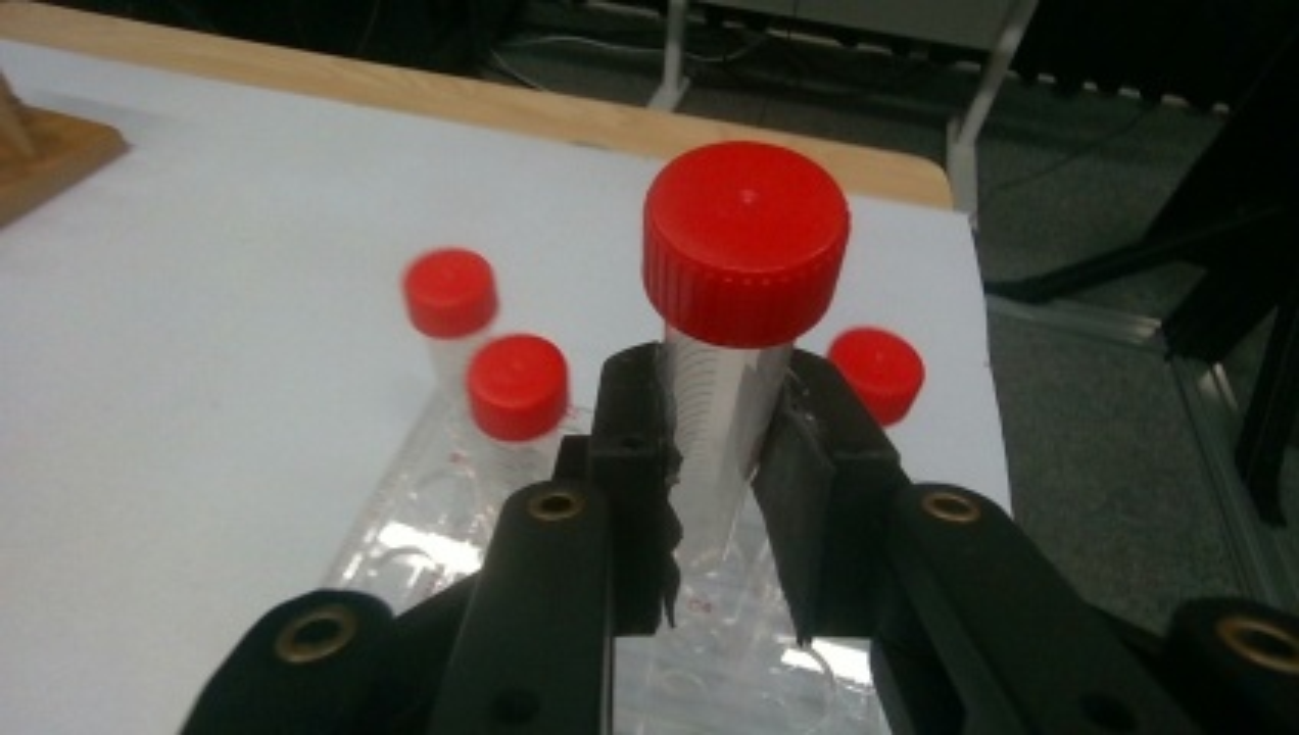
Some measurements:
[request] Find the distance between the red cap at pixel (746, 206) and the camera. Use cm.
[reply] 5.4
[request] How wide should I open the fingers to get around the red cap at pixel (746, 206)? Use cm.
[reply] 1.6
